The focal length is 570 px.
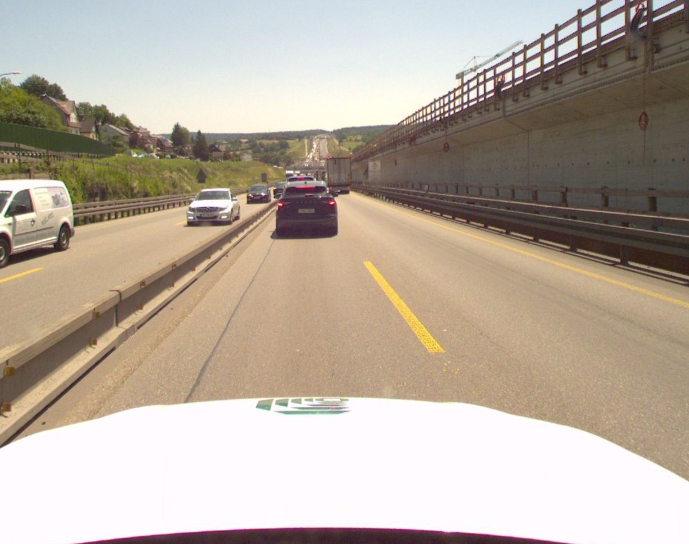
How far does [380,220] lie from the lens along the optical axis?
21.9 m

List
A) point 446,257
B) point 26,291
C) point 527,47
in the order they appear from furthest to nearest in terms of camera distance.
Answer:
point 527,47, point 446,257, point 26,291

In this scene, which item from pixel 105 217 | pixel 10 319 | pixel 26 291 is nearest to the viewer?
pixel 10 319

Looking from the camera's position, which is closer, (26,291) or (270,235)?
(26,291)

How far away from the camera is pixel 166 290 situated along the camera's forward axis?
7700 millimetres

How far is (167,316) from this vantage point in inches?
262

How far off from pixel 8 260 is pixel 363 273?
7.44 meters

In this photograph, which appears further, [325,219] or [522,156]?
[522,156]

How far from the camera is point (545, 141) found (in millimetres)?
22040

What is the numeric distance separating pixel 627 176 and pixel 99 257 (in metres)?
14.4

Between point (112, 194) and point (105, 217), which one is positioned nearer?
point (105, 217)

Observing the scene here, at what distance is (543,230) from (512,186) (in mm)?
6098

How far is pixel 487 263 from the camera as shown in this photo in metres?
10.6

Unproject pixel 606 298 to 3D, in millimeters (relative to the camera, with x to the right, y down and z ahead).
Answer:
(3230, 270, 7592)

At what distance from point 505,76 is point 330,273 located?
16389 mm

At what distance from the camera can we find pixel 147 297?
6.86 meters

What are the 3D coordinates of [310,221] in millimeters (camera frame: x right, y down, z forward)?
(-1001, -1411, 15740)

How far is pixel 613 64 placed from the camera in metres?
14.9

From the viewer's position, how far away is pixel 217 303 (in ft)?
24.2

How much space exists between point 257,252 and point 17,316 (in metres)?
6.28

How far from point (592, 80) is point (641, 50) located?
7.57 ft

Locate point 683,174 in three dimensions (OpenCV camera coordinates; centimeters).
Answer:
(810, -240, 1435)

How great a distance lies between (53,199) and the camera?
13.5 m
